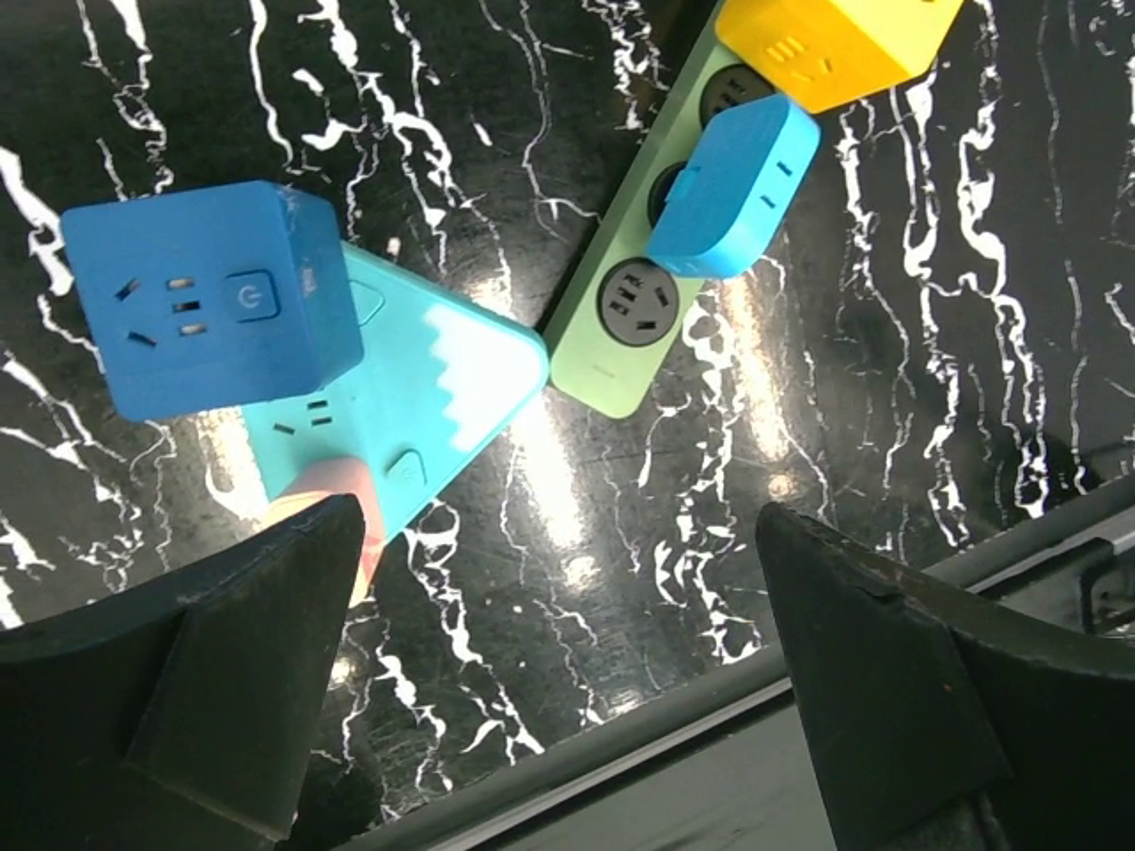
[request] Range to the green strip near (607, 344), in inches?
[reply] Approximately 11.4 inches
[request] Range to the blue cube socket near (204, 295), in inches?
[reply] Approximately 7.4 inches
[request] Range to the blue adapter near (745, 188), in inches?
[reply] Approximately 9.1 inches
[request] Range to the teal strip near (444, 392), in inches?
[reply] Approximately 10.3 inches
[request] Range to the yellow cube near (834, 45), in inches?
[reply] Approximately 9.5 inches
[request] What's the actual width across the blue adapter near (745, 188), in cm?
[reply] Approximately 6.9 centimeters
